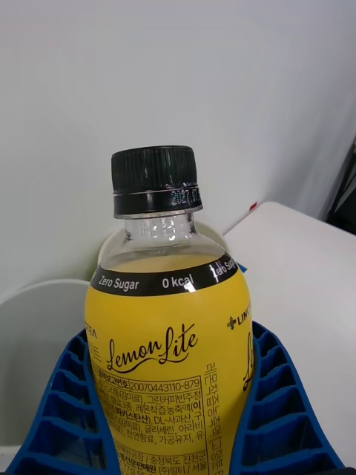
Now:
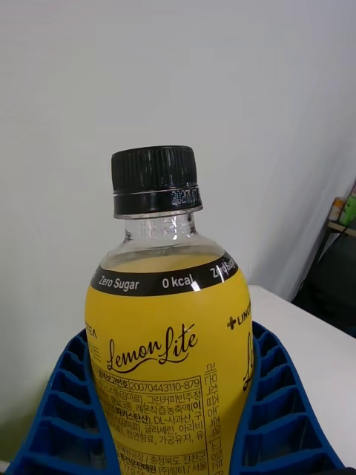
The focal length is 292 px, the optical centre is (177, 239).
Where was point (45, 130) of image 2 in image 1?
[81, 30]
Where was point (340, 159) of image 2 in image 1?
out of view
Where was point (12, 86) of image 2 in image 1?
out of view
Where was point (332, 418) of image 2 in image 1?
[335, 291]
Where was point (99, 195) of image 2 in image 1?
[123, 88]
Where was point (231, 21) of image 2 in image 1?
out of view
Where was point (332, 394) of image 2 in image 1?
[337, 275]
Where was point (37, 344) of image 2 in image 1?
[91, 209]
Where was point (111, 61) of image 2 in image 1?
out of view
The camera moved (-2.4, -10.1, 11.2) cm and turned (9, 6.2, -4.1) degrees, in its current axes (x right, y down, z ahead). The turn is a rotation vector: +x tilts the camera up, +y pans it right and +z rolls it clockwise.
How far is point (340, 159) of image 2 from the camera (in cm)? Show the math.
In image 1: out of view, so can't triangulate
Depth by eye ≈ 104.7 cm
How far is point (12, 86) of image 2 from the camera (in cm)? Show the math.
In image 1: out of view, so can't triangulate
Depth by eye ≈ 19.3 cm
